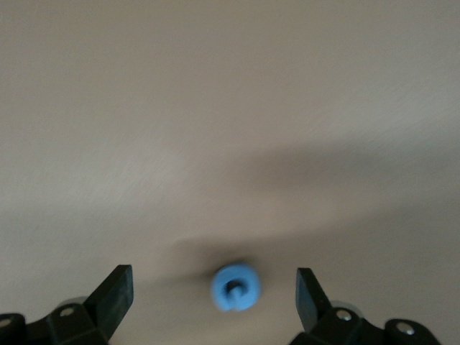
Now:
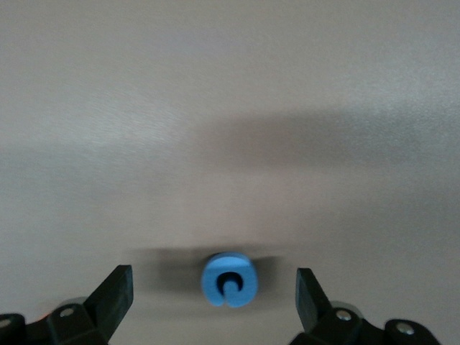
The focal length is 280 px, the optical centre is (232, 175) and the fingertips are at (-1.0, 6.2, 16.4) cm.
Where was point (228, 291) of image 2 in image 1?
[234, 296]
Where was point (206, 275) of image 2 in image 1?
[215, 283]
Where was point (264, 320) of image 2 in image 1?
[268, 321]
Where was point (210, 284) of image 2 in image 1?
[219, 291]
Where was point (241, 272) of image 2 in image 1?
[247, 279]
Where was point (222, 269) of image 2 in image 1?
[230, 277]
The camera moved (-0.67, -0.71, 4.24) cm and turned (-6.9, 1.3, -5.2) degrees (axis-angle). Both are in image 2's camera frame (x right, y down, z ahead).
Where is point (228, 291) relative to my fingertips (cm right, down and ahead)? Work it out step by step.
In image 1: (234, 296)
Lens distortion: small
Without the rotation = (234, 296) rotated by (6.9, -1.3, 5.2) degrees = (219, 257)
Shift in y = 257 - 291 = -34 px
Pixels from centre = 257 - 175 = 82 px
Depth = (focal length * move down - pixels from centre * move ahead) / shift = (280 * (-0.71) - 82 * 4.24) / (-34) = (-198.8 - 347.68) / (-34) = -546.48 / (-34) = 16.1 cm
Right of the camera = (x - centre x) * depth / focal length = (228 - 232) * 16.1 / 280 = -0.2 cm
Down from the camera = (y - centre y) * depth / focal length = (291 - 175) * 16.1 / 280 = 6.7 cm
From the fingertips = (right, down, depth) - fingertips = (-0.2, 6.7, 16.1) - (-1.0, 6.2, 16.4) = (0.8, 0.5, -0.3) cm
Would closing now pinch that exact spot? yes
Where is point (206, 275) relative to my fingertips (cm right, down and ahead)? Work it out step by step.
In image 1: (215, 283)
Lens distortion: small
Without the rotation = (215, 283) rotated by (6.9, -1.3, 5.2) degrees = (201, 244)
Shift in y = 244 - 275 = -31 px
Pixels from centre = 244 - 175 = 69 px
Depth = (focal length * move down - pixels from centre * move ahead) / shift = (280 * (-0.71) - 69 * 4.24) / (-31) = (-198.8 - 292.56) / (-31) = -491.36 / (-31) = 15.9 cm
Right of the camera = (x - centre x) * depth / focal length = (206 - 232) * 15.9 / 280 = -1.5 cm
Down from the camera = (y - centre y) * depth / focal length = (275 - 175) * 15.9 / 280 = 5.7 cm
From the fingertips = (right, down, depth) - fingertips = (-1.5, 5.7, 15.9) - (-1.0, 6.2, 16.4) = (-0.5, -0.5, -0.5) cm
Would closing now pinch that exact spot? yes
